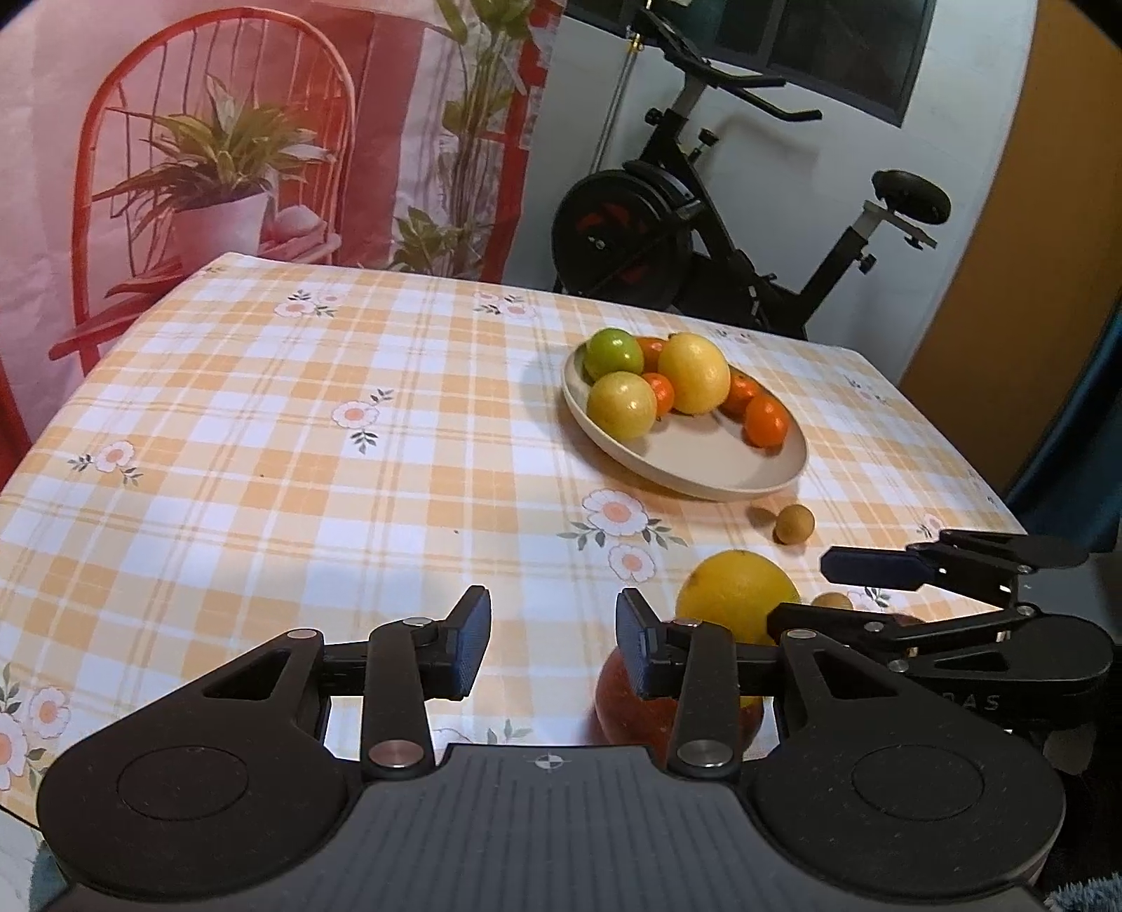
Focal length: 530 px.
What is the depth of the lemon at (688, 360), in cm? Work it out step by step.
Real span ~ 6.3 cm
Endpoints: (676, 333), (712, 409)
Span in pixels = sqrt((712 - 676)**2 + (409 - 333)**2) = 84 px
Depth = focal length * real span / span in pixels = 530 * 6.3 / 84 = 39.8 cm
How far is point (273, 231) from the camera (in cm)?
56.5
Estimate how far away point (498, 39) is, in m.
0.685
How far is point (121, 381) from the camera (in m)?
0.291
